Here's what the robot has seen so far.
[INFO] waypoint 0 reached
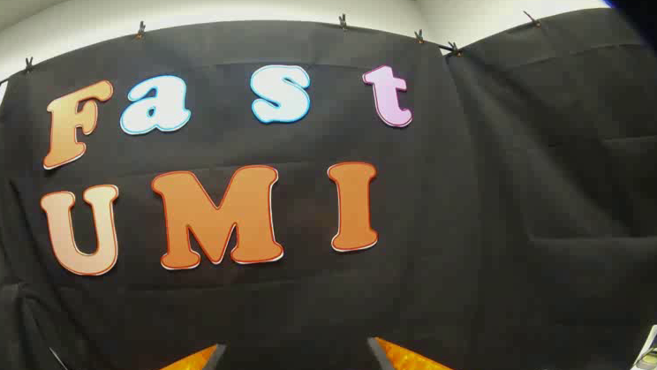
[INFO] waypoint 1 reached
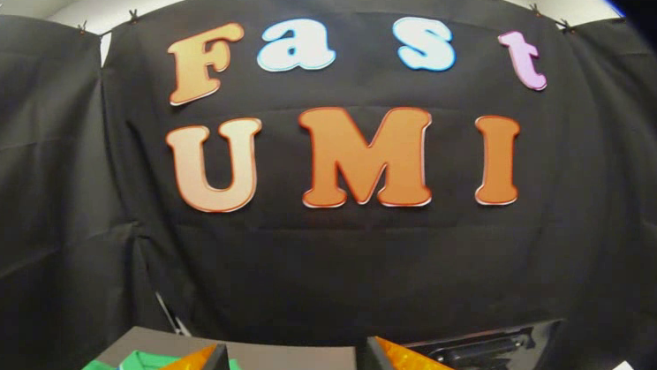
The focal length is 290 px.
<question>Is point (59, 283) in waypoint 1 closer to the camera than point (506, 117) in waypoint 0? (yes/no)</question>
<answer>Yes</answer>
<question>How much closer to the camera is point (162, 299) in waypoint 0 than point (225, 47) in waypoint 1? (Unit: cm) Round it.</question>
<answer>15 cm</answer>
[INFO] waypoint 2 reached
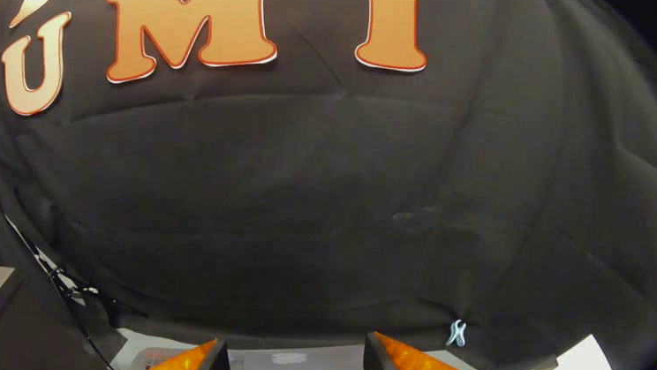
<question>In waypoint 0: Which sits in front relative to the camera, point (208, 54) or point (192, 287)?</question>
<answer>Point (192, 287)</answer>
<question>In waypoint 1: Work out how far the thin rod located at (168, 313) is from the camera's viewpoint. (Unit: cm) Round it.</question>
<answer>96 cm</answer>
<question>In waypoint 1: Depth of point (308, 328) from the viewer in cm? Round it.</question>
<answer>92 cm</answer>
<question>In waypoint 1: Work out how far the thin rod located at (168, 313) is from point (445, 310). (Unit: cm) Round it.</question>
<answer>110 cm</answer>
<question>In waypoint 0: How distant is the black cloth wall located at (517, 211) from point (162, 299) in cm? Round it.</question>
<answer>136 cm</answer>
